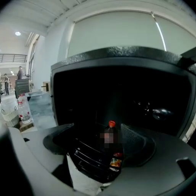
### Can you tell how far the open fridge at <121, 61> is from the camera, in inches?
Estimated at 3.1in.

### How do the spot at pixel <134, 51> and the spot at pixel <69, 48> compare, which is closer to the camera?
The closer one is the spot at pixel <134, 51>.

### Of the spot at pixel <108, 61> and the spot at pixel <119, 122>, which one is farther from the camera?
Probably the spot at pixel <119, 122>.

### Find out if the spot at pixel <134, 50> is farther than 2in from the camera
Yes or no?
Yes

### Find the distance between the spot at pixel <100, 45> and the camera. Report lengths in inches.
Maybe 28.7in.

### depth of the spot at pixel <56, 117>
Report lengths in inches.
Around 7.8in.

